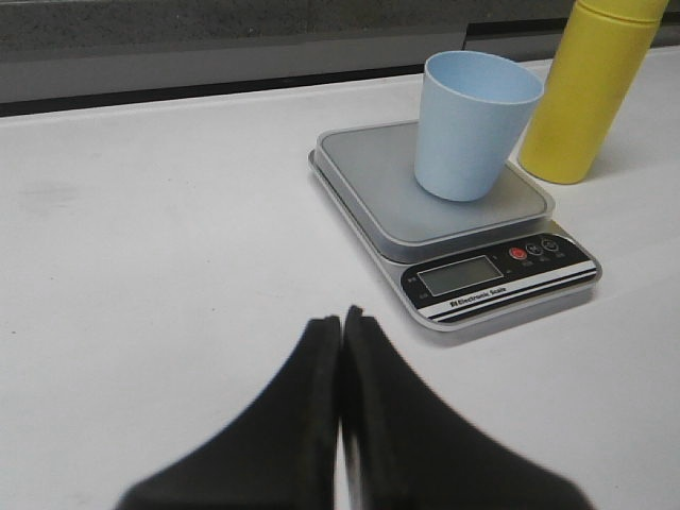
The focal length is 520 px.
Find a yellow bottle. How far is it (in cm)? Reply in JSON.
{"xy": [608, 36], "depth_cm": 38.4}
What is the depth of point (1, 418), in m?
0.26
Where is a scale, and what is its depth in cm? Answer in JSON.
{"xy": [463, 262], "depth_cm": 34.7}
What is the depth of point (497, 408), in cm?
29.1
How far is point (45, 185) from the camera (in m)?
0.40
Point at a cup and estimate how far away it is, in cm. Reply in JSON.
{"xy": [473, 101], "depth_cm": 30.7}
